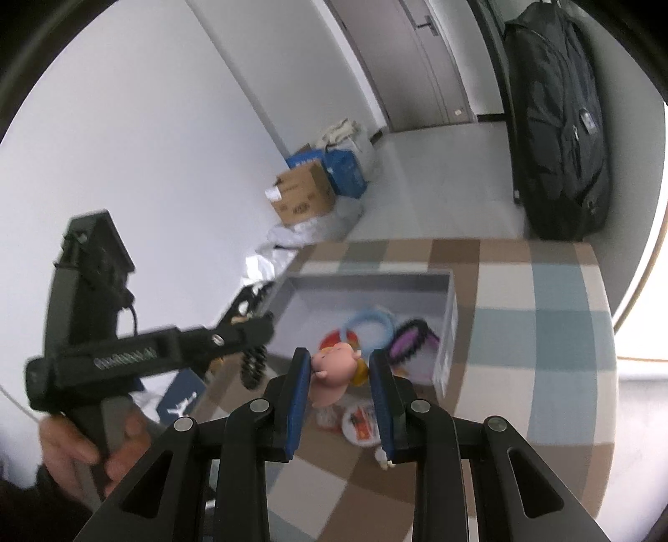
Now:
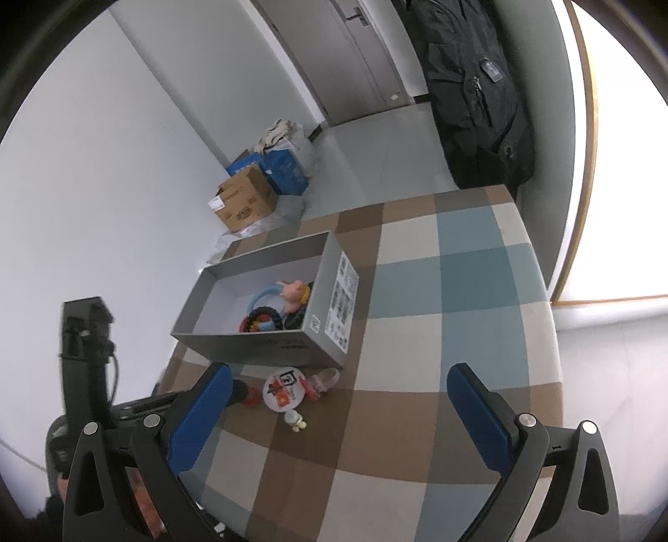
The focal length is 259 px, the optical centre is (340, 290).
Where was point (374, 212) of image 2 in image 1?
[471, 248]
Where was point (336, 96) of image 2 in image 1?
[399, 103]
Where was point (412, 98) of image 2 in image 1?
[475, 116]
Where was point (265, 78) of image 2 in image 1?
[331, 74]
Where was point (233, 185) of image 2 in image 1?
[293, 178]
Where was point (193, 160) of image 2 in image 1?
[253, 146]
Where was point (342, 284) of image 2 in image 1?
[452, 328]
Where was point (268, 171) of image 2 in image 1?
[329, 169]
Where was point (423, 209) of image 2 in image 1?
[519, 256]
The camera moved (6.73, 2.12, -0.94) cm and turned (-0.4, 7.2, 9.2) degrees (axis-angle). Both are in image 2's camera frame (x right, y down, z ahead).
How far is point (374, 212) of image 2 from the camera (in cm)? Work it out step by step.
In image 1: (471, 248)
Lens distortion: too large to triangulate
Depth by eye ≈ 30.6 cm
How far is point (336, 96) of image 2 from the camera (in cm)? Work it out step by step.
In image 1: (399, 103)
Lens distortion: too large to triangulate
Depth by eye ≈ 189.9 cm
